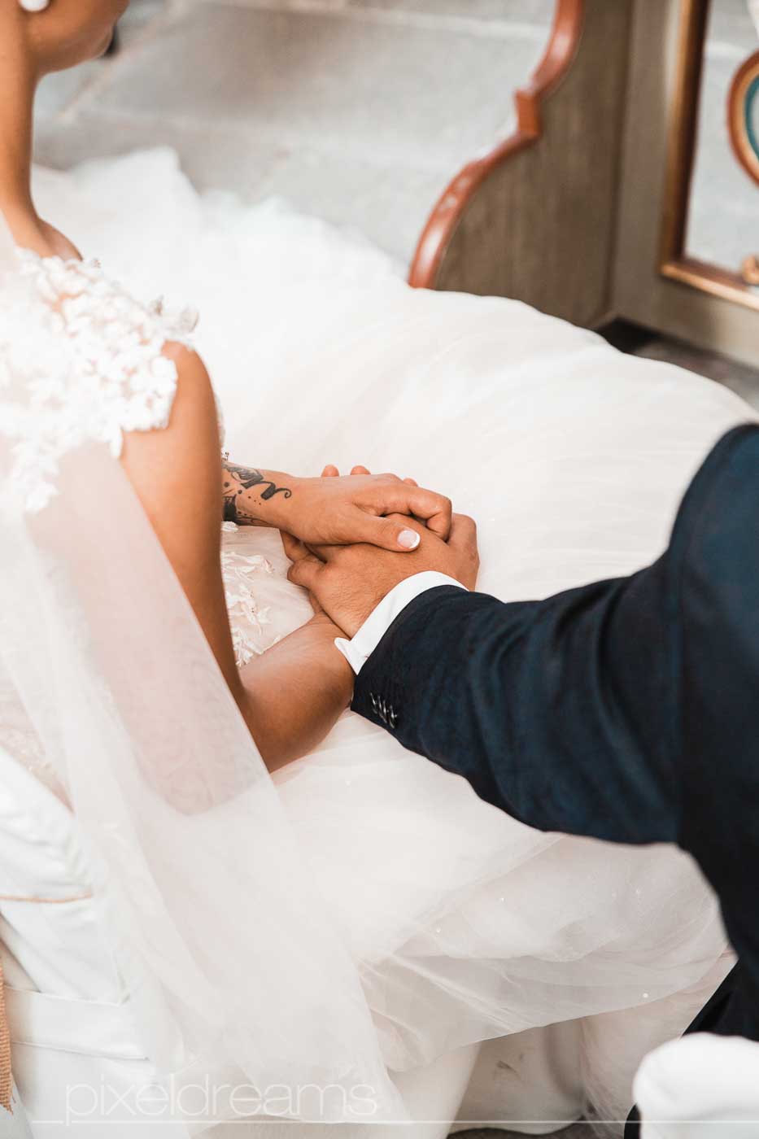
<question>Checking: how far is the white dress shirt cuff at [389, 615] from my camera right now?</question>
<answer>131.9 centimetres</answer>
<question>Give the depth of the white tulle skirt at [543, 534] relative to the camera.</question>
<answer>141.8 centimetres</answer>
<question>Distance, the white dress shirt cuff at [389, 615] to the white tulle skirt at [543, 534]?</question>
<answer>17.0 centimetres</answer>
